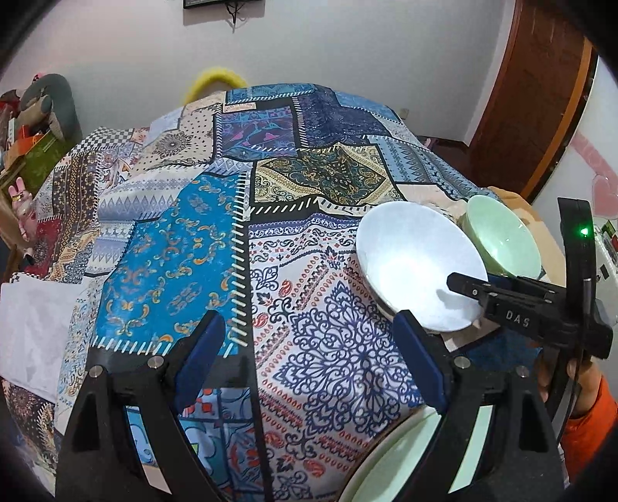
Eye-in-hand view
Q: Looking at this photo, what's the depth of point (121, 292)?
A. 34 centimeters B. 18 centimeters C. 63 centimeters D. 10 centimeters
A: B
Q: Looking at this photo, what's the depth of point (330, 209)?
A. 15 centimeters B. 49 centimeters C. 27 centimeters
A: C
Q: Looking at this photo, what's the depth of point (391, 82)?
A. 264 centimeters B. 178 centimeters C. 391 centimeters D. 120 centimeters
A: D
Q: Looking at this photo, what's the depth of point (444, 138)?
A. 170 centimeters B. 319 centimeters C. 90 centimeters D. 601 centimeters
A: A
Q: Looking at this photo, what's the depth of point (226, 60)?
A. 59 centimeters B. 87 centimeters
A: B
